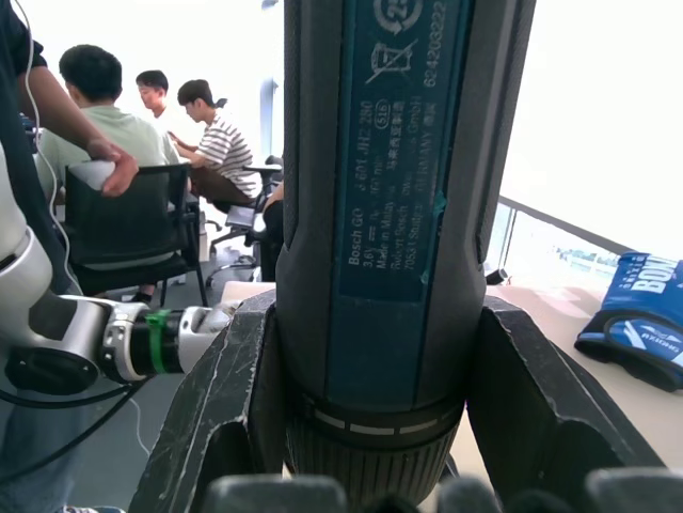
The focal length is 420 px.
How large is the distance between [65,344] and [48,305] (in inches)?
1.37

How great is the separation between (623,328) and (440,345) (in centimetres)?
61.2

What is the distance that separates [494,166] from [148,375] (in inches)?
14.96

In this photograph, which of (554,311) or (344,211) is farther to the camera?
(554,311)

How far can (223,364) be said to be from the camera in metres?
0.065

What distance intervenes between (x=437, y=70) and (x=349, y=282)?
3.2cm

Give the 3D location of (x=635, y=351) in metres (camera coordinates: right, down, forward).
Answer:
(0.367, 0.121, 0.525)

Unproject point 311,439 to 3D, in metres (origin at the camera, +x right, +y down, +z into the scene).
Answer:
(-0.006, 0.035, 0.080)

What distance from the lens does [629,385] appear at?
1.706 ft

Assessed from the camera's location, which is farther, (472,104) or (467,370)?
(467,370)

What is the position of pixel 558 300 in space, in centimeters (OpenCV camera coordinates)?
(37.9, 8.1, 73.9)

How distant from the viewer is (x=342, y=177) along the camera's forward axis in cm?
6.0

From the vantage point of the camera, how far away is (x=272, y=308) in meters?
0.081

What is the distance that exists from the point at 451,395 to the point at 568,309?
2.397ft

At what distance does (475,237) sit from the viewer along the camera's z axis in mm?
64

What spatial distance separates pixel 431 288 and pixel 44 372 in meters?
0.374

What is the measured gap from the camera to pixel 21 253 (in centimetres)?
31.1

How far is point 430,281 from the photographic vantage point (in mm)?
64

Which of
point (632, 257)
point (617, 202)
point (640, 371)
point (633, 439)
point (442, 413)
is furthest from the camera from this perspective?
point (617, 202)

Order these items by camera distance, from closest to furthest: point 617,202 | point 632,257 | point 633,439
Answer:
point 633,439, point 632,257, point 617,202

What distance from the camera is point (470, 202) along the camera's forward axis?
0.061 m

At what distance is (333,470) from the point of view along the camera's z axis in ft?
0.263

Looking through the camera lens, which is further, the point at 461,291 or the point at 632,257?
the point at 632,257
